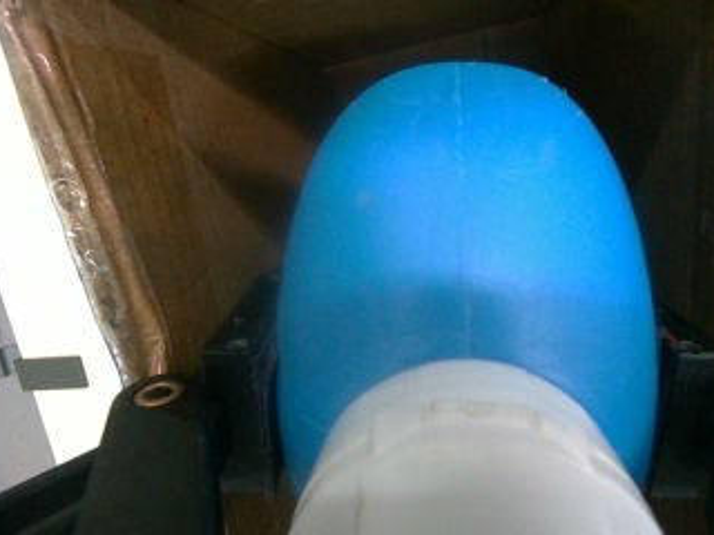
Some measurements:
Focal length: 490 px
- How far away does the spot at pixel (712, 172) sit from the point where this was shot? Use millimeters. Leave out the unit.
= 76
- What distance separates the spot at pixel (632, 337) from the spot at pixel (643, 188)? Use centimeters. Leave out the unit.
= 5.1
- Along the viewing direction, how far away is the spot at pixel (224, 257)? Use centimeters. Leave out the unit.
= 8.4
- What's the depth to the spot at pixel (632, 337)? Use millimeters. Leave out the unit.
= 68
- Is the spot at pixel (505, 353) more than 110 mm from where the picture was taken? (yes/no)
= no
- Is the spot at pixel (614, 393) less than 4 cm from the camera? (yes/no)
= no
